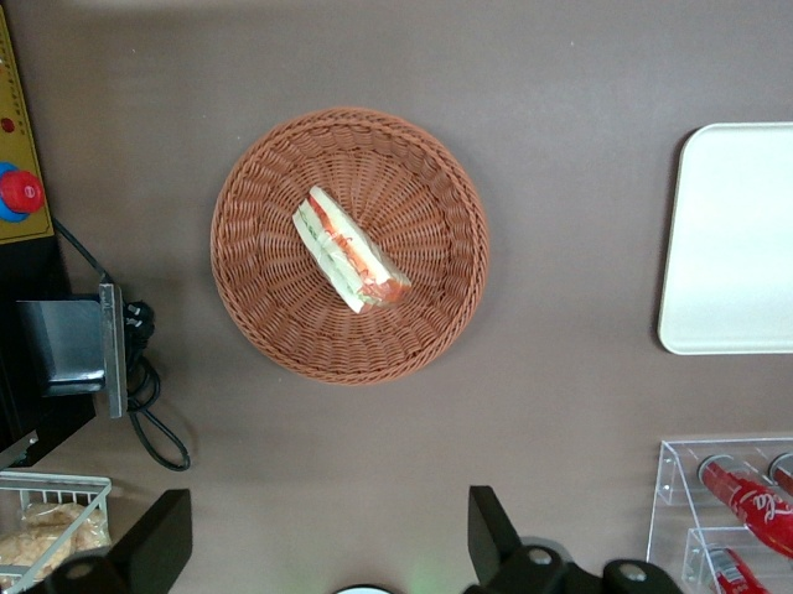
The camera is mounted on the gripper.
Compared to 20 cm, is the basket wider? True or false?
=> True.
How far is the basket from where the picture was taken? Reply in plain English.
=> The camera is separated from the basket by 54.1 cm.
